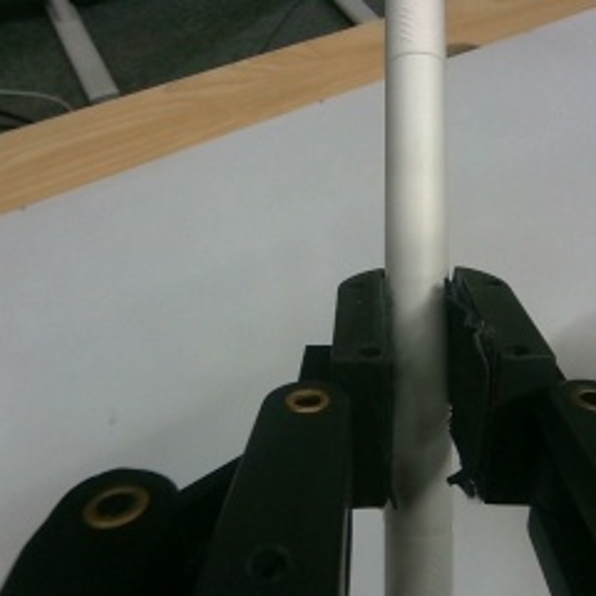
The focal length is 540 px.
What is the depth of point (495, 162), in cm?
35.6
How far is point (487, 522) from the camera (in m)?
0.23
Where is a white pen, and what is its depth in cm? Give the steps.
Position in the image: (413, 187)
Edges: (388, 298), (443, 298)
Apparent size = 443 - 388 = 55 px
Actual size: about 1.0 cm
Depth = focal length * actual size / apparent size = 540 * 1.0 / 55 = 9.8 cm
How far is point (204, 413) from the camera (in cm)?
24.9
